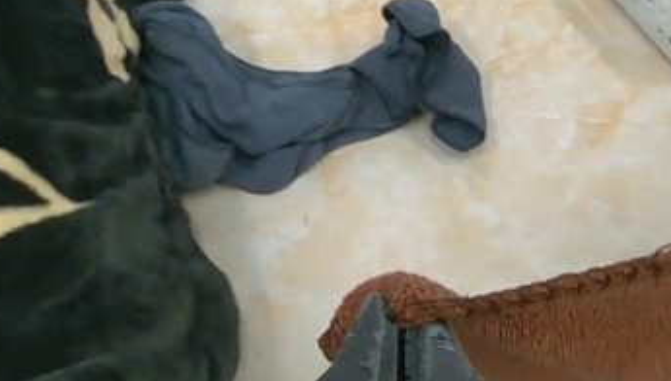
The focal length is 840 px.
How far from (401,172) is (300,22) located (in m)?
0.16

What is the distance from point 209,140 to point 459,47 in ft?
0.68

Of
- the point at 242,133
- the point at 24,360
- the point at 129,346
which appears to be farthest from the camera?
the point at 242,133

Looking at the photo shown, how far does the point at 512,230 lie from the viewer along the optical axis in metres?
0.56

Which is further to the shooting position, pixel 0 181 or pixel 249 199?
pixel 249 199

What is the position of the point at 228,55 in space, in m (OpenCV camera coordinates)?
(-0.075, -0.096, 0.608)

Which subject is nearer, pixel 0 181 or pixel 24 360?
pixel 24 360

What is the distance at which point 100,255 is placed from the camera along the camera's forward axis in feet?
1.41

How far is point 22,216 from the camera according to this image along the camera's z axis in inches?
16.15

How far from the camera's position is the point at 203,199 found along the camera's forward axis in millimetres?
602

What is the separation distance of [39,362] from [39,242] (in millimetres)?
65

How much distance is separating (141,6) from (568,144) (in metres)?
0.32

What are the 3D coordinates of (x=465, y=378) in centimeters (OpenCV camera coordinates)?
(1.7, 2.4, 10.5)

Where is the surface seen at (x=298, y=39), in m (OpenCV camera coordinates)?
(-0.028, -0.118, 0.666)

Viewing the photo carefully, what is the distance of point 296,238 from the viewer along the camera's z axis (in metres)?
0.58

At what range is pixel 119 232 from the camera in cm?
44.9

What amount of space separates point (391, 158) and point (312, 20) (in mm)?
148

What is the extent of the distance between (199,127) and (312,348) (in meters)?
0.17

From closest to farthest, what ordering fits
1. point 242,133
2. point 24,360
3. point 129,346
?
point 24,360
point 129,346
point 242,133

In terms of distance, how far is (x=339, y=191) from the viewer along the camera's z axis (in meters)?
0.59

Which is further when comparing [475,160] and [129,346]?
[475,160]

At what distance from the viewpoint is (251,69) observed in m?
0.61

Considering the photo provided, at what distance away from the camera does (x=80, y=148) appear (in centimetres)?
45.7
